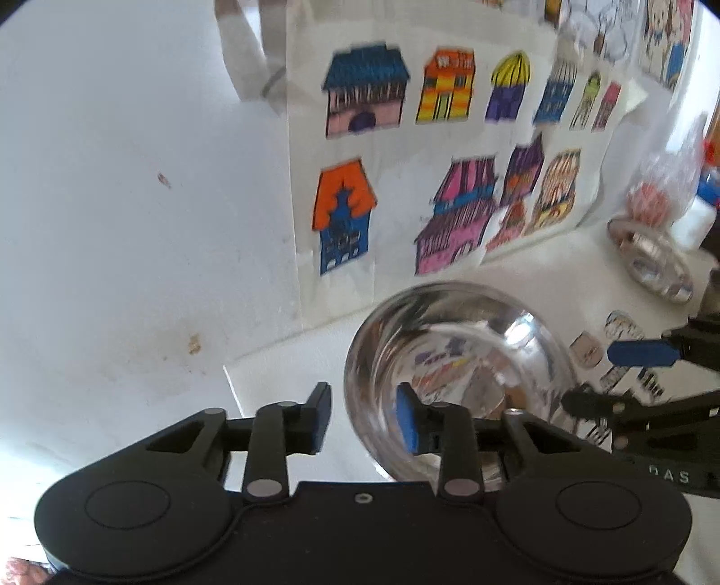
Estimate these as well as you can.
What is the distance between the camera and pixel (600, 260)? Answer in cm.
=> Around 33.4 cm
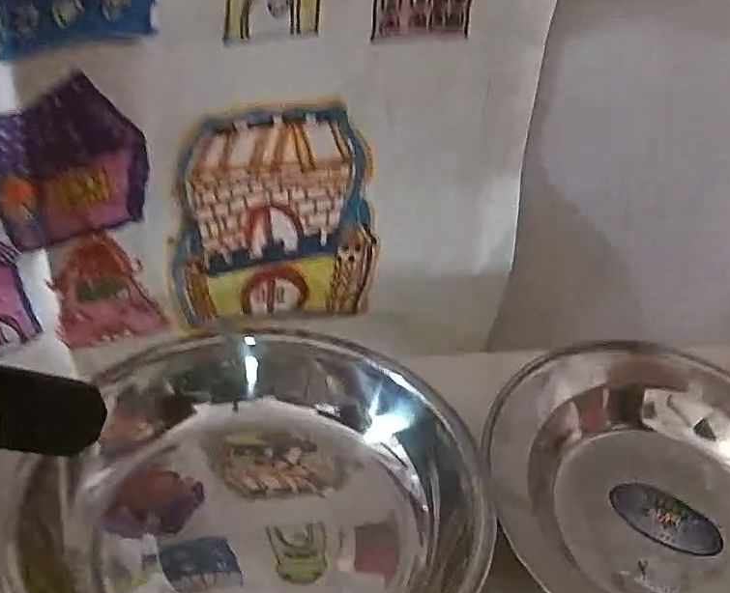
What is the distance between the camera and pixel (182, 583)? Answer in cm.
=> Around 22.5 cm
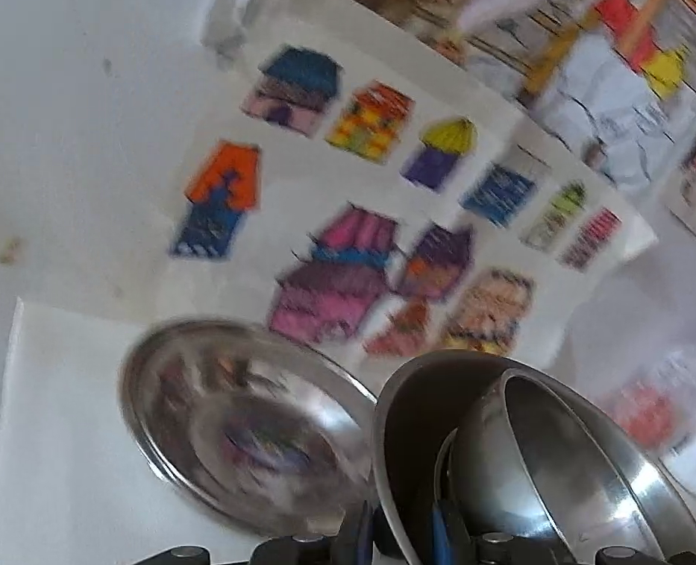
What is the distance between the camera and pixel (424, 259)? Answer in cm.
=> Around 40.1 cm
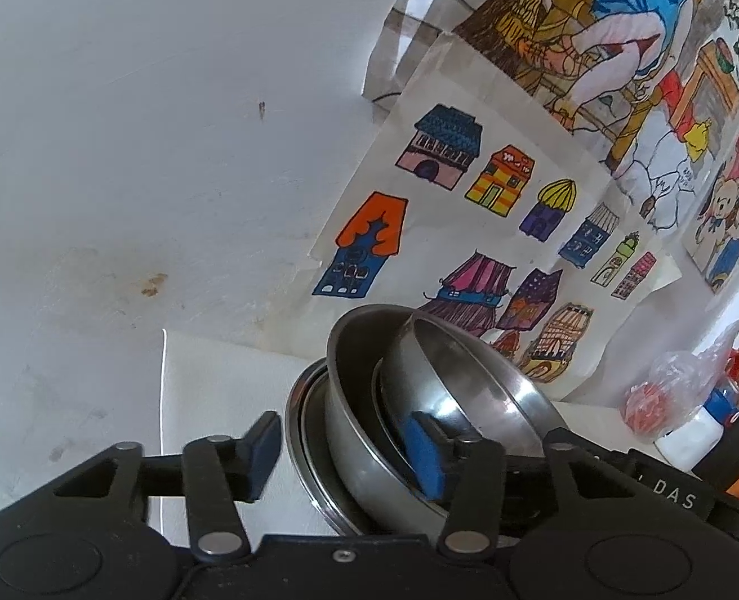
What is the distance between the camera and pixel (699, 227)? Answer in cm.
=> Around 37.4 cm
